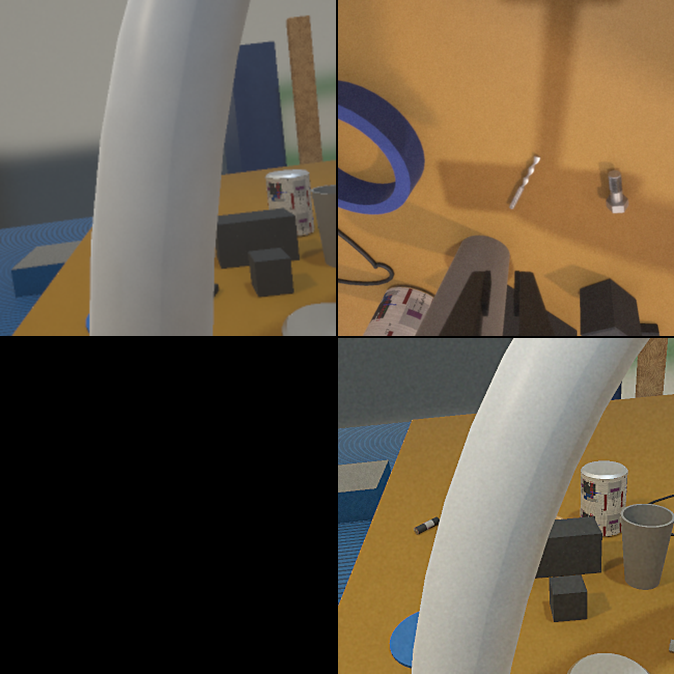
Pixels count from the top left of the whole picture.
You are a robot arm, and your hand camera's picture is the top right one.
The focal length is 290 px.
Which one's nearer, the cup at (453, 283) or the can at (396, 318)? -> The cup.
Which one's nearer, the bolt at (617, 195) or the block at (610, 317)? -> The bolt.
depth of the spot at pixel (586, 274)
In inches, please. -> 10.4 in.
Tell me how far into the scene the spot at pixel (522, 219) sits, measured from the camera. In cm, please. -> 23.4 cm.
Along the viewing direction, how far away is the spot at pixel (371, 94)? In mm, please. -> 183 mm.
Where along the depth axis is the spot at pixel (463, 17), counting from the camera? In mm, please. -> 147 mm.
